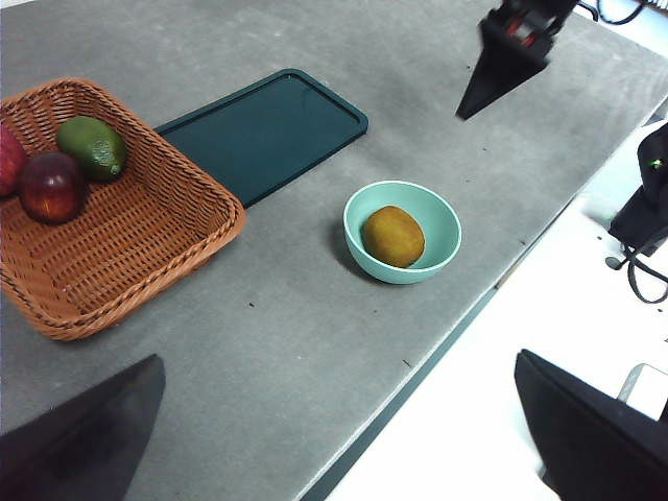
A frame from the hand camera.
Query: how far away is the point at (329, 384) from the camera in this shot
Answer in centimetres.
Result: Roughly 42.0 centimeters.
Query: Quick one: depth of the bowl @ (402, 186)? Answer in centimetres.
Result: Roughly 51.5 centimeters.
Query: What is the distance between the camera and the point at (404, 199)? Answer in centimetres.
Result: Roughly 52.3 centimeters.
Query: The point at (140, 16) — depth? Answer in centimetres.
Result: Roughly 72.9 centimeters.
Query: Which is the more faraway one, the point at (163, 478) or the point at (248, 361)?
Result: The point at (248, 361).
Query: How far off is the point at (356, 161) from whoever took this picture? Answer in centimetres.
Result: Roughly 60.1 centimeters.
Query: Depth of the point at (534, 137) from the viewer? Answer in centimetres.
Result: Roughly 68.2 centimeters.
